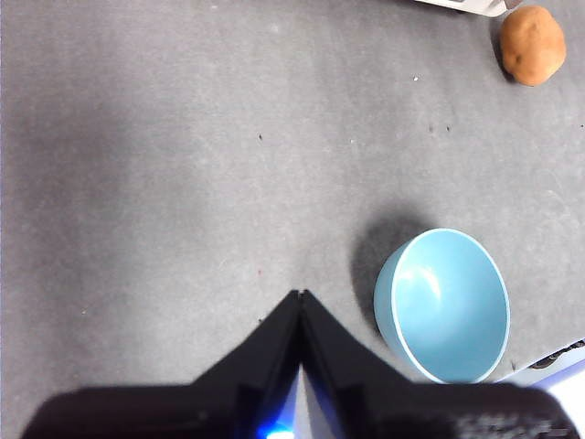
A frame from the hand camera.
depth of the bowl at 443,306 ... 373 mm
farther target (point 440,83, point 192,208) ... point 440,83
depth to the potato at 532,44 ... 464 mm
farther from lens, point 292,412 or point 196,38 ... point 196,38
